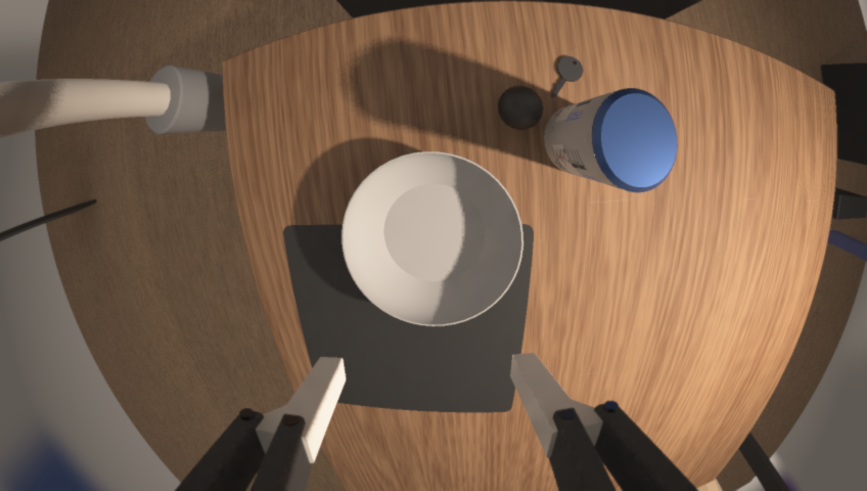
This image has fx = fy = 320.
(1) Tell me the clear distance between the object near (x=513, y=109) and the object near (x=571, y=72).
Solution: Around 2.1 cm.
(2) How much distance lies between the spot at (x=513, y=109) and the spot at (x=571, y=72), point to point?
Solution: Around 8.5 cm.
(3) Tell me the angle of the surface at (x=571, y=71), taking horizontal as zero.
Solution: Around 0 degrees.
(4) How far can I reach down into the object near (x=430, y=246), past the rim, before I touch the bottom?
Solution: Around 3.6 cm.
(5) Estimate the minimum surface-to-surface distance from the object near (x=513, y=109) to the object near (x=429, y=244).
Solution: Around 4.6 cm.
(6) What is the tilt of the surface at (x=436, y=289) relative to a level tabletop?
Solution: Around 33 degrees.
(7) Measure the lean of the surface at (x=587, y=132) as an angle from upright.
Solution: Around 1 degree.
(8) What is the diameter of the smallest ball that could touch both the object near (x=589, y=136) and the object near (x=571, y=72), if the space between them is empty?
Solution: Around 1.3 cm.
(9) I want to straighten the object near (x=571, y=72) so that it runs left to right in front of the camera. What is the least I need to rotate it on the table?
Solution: Around 77 degrees.
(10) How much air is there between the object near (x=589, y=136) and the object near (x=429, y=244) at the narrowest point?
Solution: Around 5.3 cm.
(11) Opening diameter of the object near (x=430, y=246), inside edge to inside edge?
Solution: Around 15.6 cm.
